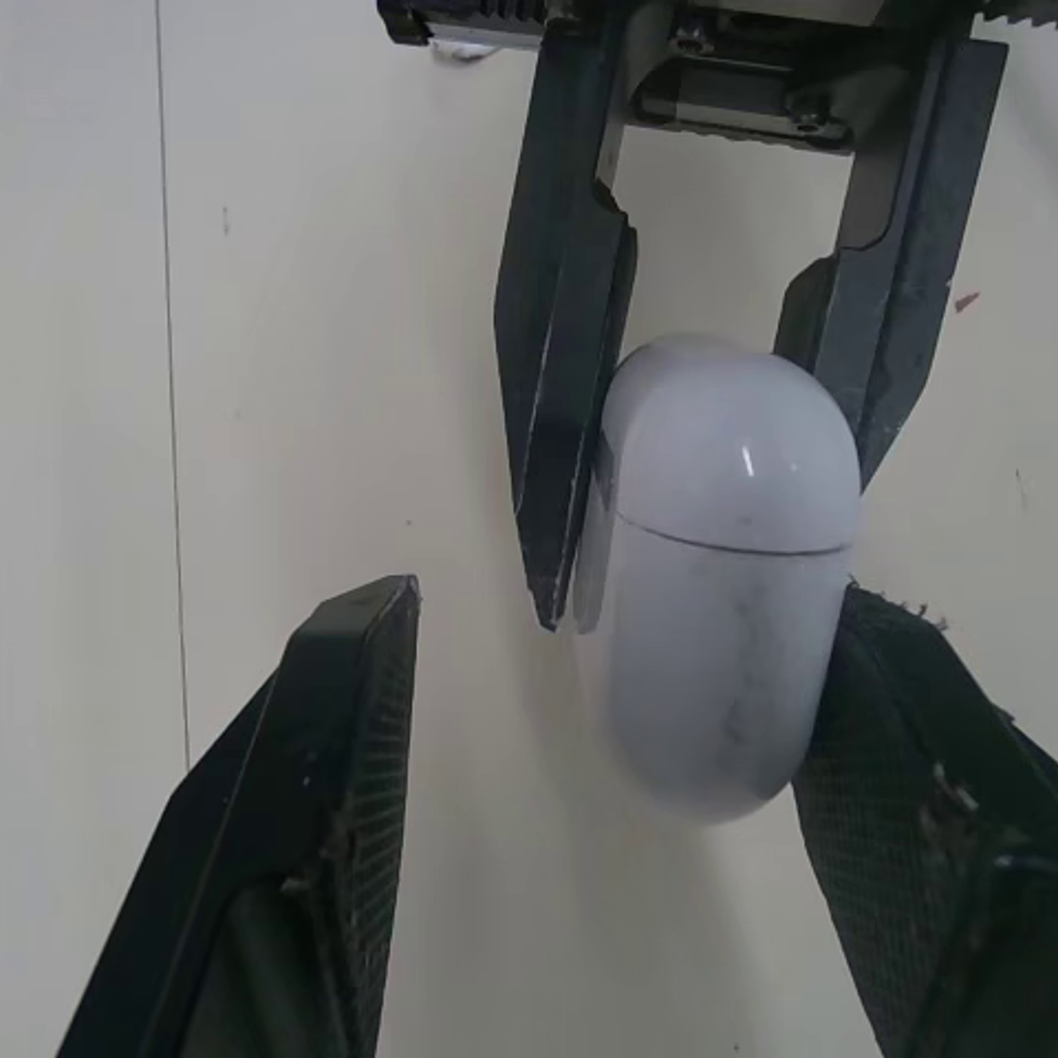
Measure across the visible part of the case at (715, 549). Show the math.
Physical size ≈ 4.3 cm
Edge pixels: (665, 803), (754, 353)
Size in the image = √((754 − 665)² + (803 − 353)²) = 459 px
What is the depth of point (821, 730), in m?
0.080
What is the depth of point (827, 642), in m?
0.076
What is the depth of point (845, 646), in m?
0.075
